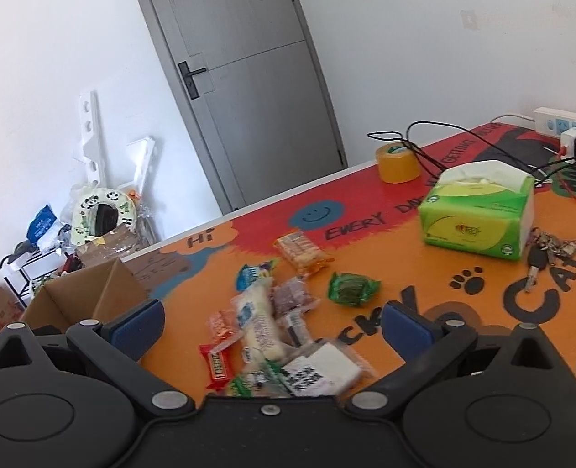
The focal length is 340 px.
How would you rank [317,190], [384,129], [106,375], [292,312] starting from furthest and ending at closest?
[384,129] → [317,190] → [292,312] → [106,375]

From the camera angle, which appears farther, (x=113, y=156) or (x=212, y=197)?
(x=212, y=197)

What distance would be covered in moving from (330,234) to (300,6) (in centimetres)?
178.6

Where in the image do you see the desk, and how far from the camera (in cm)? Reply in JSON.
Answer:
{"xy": [493, 306], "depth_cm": 29.9}

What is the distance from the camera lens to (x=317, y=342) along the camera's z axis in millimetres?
315

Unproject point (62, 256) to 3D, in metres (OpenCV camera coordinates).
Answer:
(-1.517, 0.169, 1.938)

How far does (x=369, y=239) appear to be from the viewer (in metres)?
0.47

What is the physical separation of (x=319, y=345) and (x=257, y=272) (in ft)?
0.50

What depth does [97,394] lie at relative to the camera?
0.172ft

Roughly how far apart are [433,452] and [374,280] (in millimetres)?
362

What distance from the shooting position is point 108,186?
185.4 centimetres

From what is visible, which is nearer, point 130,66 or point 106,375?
point 106,375

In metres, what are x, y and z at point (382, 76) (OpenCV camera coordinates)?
(0.391, -0.635, 1.243)

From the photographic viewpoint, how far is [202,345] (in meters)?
0.36

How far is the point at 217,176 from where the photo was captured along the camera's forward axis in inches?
80.85

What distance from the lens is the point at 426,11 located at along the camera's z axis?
2.569ft

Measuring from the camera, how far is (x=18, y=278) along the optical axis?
6.157 feet

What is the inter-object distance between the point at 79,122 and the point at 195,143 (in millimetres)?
746
